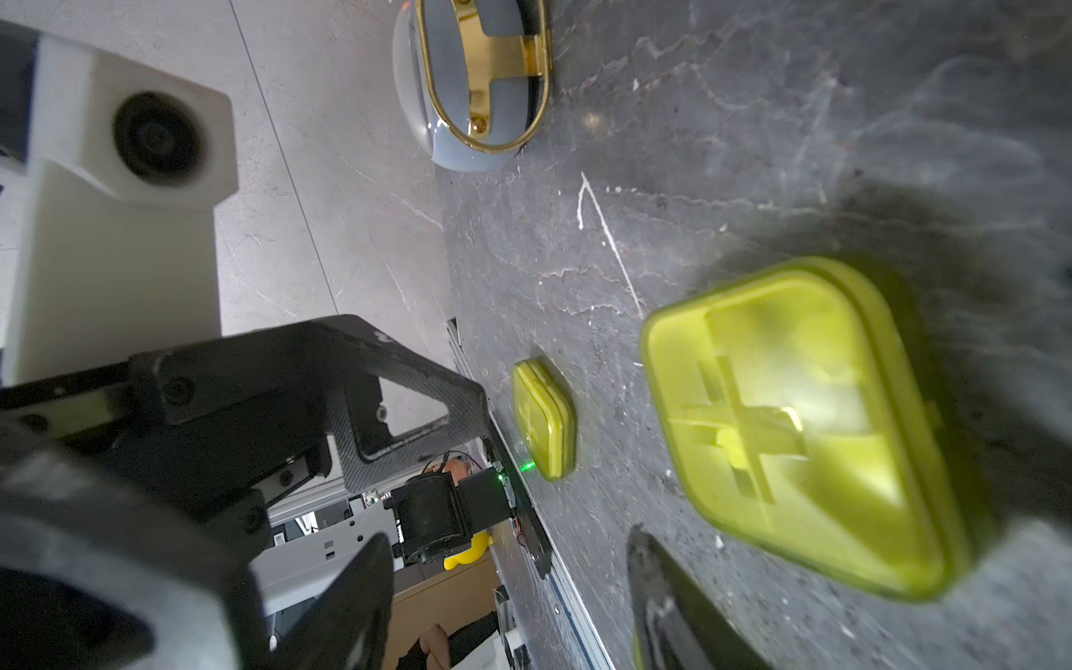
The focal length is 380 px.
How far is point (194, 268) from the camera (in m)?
0.113
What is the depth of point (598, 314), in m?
0.198
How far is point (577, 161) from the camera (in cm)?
18.1
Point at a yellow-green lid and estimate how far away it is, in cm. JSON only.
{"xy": [798, 417], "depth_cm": 8.8}
